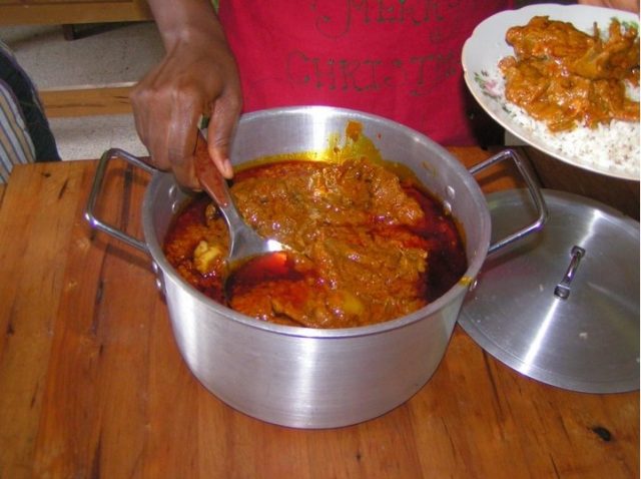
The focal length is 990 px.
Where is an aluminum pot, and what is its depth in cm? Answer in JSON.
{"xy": [318, 355], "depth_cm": 73.2}
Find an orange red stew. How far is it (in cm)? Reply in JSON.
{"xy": [330, 245], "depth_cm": 87.7}
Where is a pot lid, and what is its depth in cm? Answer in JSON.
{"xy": [561, 294], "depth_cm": 90.9}
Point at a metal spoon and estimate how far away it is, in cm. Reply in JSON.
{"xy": [229, 210], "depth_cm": 87.1}
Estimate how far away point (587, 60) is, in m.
0.866
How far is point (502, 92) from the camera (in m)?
0.870
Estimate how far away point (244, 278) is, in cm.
87.7
